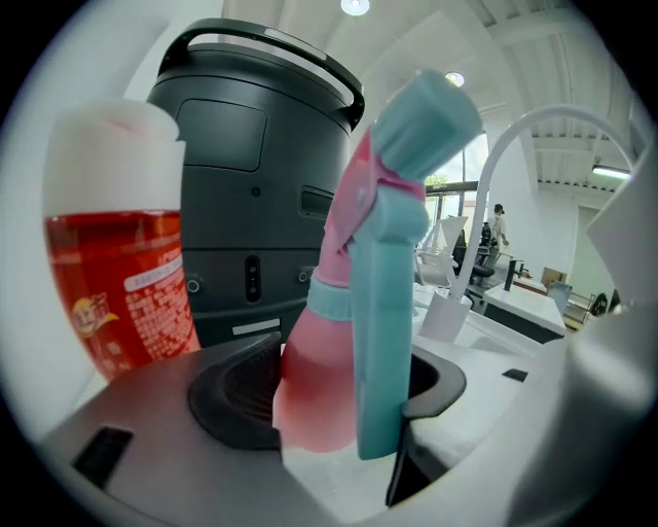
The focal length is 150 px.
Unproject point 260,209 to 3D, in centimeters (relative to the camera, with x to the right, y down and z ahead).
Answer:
(-12.0, -9.1, 25.0)

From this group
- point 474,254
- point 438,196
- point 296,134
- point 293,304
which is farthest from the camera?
point 438,196

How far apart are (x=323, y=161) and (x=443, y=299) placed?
0.34 m

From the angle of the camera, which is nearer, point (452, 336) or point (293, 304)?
point (452, 336)

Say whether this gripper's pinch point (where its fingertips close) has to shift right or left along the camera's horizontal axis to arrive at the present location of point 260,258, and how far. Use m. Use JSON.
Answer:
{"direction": "left", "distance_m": 0.135}

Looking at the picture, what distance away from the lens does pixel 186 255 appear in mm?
196

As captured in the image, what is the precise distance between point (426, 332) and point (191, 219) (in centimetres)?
39.1

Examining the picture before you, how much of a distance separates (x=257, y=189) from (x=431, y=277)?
1.20m

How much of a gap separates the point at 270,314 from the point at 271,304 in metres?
0.02

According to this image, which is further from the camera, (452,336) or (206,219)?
(206,219)

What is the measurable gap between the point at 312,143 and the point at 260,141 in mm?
109

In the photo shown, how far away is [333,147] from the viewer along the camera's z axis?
1.040 feet

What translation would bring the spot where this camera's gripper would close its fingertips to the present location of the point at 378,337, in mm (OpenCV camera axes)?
(9, -27, -60)

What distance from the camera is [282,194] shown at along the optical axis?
0.874 ft

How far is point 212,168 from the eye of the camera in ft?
0.61

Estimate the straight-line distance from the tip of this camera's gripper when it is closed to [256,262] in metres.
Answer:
0.22

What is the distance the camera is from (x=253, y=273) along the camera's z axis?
0.27 meters

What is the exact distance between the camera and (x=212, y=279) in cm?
22.8

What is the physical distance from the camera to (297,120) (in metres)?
0.24

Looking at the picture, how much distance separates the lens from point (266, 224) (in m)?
0.26

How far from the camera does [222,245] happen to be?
22.7cm

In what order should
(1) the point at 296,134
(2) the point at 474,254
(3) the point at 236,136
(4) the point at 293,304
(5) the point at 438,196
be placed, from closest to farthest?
1. (2) the point at 474,254
2. (3) the point at 236,136
3. (1) the point at 296,134
4. (4) the point at 293,304
5. (5) the point at 438,196

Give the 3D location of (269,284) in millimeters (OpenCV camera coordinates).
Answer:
(-118, 45, 293)

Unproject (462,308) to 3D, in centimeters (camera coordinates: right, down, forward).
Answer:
(17.8, 6.3, 16.7)

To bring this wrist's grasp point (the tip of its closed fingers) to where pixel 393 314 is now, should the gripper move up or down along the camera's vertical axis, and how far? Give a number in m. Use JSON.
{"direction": "up", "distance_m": 0.035}

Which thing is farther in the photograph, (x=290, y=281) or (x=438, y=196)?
(x=438, y=196)

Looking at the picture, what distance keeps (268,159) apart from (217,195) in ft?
0.35
